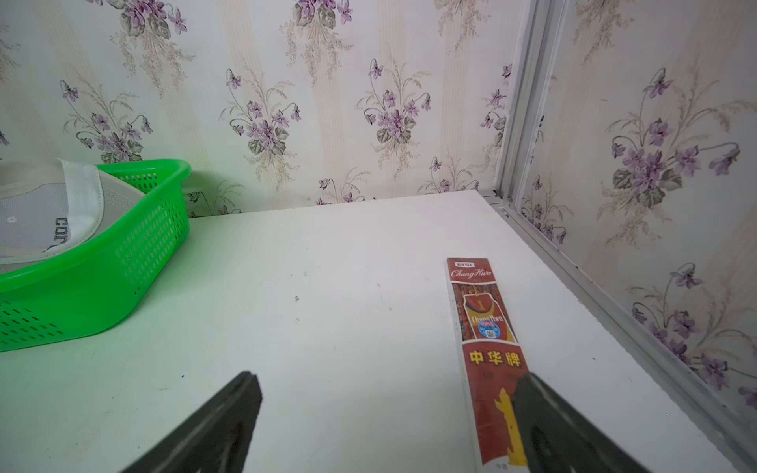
The distance from the fingertips to the green basket near [69, 296] is 30 centimetres.
